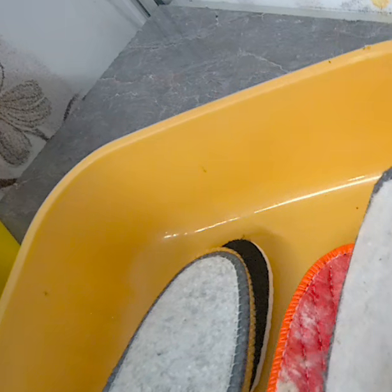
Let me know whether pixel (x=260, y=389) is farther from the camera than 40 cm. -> No.
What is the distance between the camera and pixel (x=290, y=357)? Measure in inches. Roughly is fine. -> 7 in.
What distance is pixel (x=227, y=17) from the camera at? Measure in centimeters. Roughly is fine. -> 44 cm.
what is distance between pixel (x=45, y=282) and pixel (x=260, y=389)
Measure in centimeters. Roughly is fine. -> 12 cm.
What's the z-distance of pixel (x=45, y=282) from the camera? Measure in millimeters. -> 257 mm.
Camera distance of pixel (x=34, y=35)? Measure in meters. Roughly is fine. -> 0.54 m.
